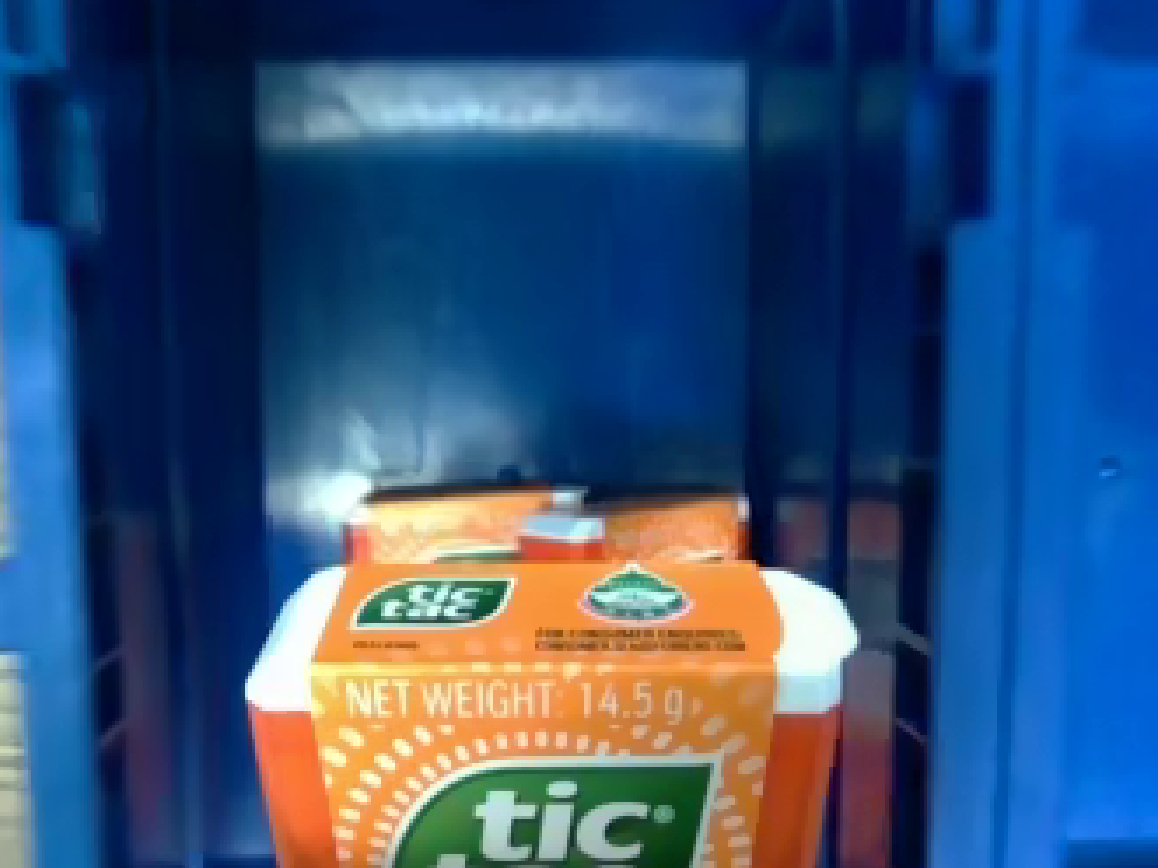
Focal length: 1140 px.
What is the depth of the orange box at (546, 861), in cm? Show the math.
Actual span ≈ 3.6 cm
Opposite edges: (278, 861), (813, 861)
Span in pixels = 813 − 278 = 535 px
Depth = focal length × actual span ÷ span in pixels = 1140 × 3.6 ÷ 535 = 7.7 cm
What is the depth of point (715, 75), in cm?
18.6
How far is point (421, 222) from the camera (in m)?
0.186
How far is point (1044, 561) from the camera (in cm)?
11.1
